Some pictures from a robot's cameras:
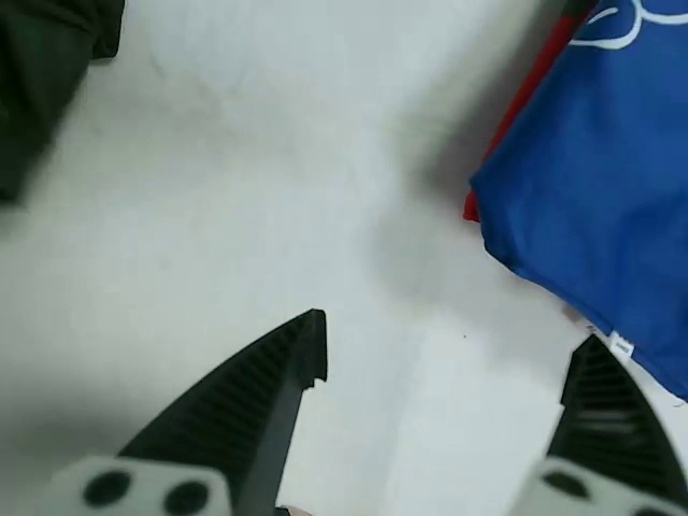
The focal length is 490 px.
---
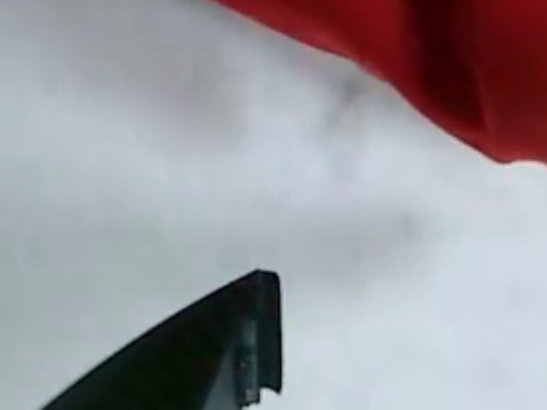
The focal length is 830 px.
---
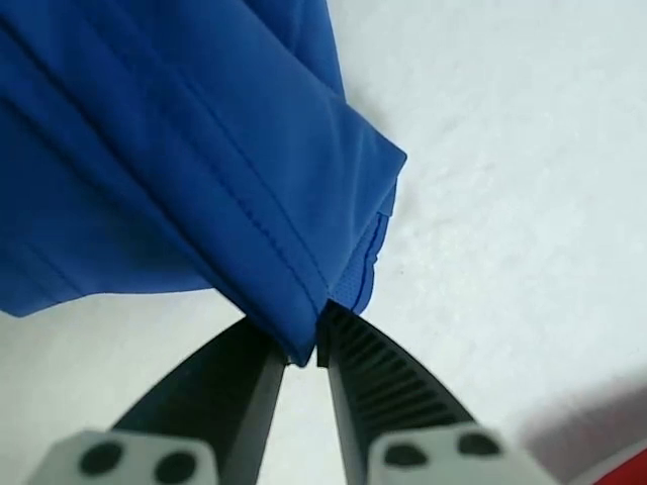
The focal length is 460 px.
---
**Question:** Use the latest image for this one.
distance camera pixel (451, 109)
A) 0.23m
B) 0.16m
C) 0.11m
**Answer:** B)

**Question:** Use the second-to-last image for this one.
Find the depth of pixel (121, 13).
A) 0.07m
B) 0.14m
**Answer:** B)

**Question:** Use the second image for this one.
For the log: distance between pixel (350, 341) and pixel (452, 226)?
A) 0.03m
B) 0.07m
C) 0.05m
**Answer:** A)

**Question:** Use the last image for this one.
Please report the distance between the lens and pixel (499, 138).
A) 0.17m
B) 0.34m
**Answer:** A)

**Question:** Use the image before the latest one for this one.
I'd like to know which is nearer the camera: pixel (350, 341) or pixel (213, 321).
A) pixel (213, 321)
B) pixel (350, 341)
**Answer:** A)

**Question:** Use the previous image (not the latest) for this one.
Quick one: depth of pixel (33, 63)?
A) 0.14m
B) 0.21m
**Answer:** A)

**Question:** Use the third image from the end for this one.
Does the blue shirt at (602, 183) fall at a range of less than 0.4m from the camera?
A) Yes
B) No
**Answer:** A)

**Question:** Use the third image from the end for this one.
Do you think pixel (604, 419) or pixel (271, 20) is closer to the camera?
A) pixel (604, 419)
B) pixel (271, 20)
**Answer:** A)

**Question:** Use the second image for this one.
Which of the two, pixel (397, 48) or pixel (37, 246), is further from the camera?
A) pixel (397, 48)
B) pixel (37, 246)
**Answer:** B)

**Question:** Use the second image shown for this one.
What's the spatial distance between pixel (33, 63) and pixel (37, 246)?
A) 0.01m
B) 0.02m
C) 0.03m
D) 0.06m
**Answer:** C)

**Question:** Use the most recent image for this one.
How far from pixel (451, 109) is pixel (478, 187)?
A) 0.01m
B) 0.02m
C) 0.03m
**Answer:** C)

